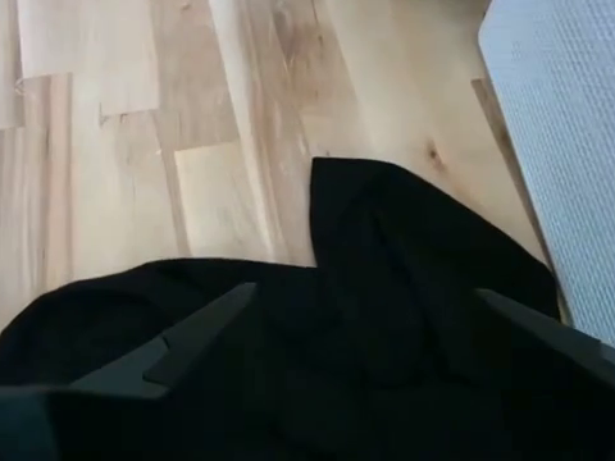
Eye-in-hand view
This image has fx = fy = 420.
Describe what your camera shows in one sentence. A piece of black fabric lies on a light wooden surface between the two gripper fingers, with a pale, textured object at the right edge.
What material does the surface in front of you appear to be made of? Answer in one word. Wood
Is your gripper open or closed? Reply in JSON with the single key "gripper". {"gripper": "open"}
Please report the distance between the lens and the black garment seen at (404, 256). approximately 24.8 cm
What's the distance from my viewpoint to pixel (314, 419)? approximately 20.5 cm
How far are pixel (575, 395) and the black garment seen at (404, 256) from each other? approximately 18.3 cm
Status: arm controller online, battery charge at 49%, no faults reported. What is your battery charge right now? 49%
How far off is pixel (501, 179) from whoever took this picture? approximately 28.8 cm
